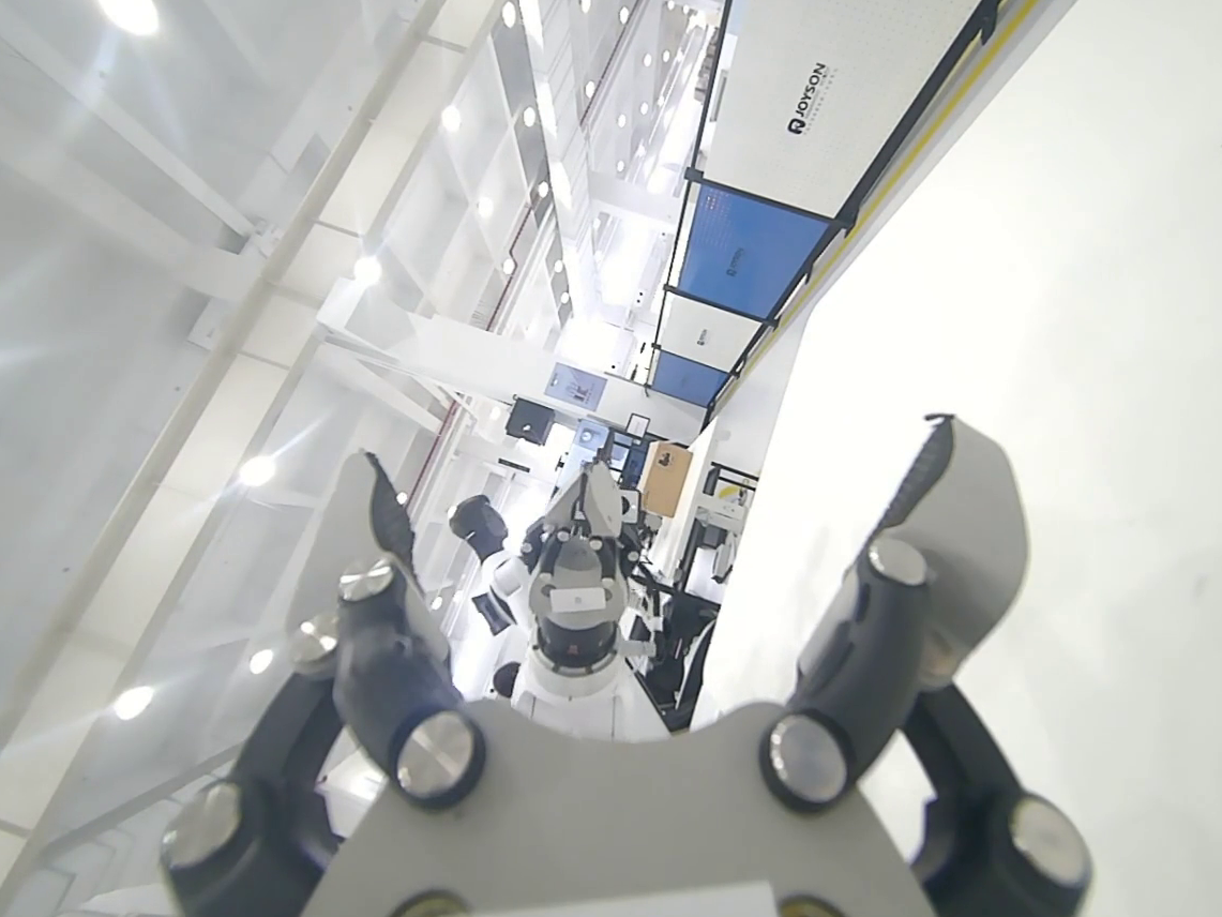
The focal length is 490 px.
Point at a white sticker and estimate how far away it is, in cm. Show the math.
Position in the image: (590, 595)
Edges: (551, 601), (606, 598)
Apparent size = √((606 − 551)² + (601 − 598)²) = 55 px
Real size ≈ 4.3 cm
Distance from the camera = focal length × real size / apparent size = 490 × 4.3 / 55 = 38.3 cm
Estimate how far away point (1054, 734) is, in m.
0.181
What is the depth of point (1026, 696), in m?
0.198
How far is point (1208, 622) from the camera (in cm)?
14.7
